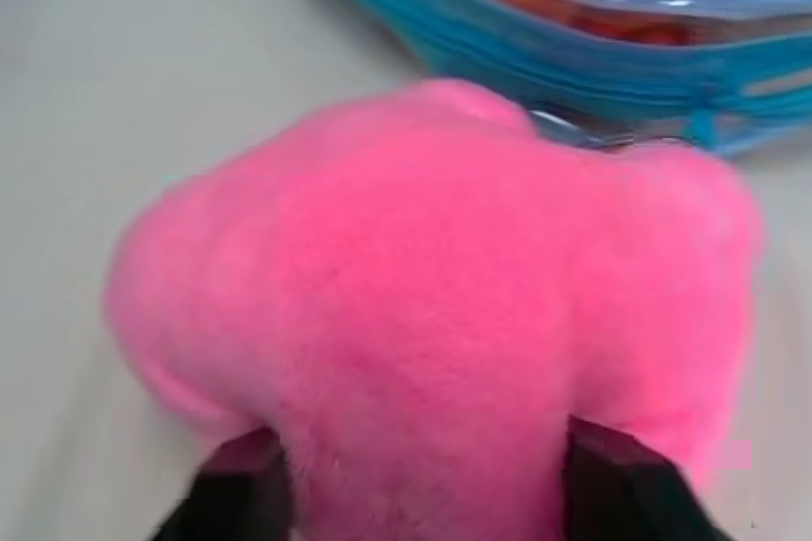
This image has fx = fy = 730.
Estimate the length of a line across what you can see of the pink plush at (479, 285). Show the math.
Actual size: about 6.3 cm
Edges: (294, 492), (599, 153)
Apparent size = sqrt((599 - 294)^2 + (492 - 153)^2) = 456 px
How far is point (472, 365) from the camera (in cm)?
8.1
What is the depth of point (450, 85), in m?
0.114
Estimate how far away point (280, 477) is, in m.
0.082
